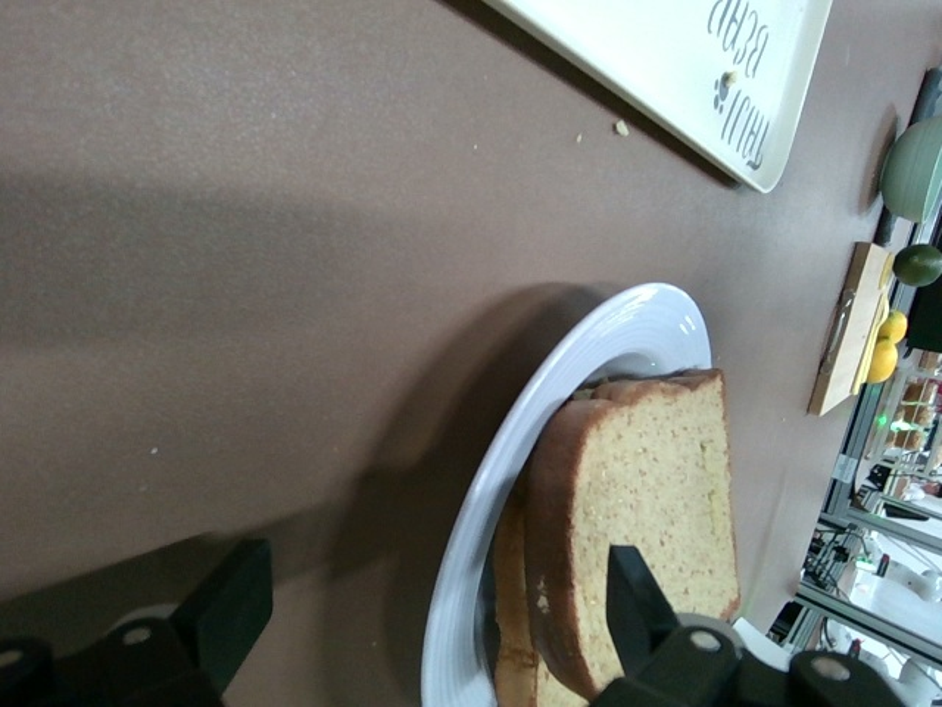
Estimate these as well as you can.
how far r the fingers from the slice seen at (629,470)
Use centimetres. ~8.4 cm
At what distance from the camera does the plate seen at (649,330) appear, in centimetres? ~23.7 cm
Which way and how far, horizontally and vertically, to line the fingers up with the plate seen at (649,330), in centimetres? 8.3 cm right / 6.8 cm up
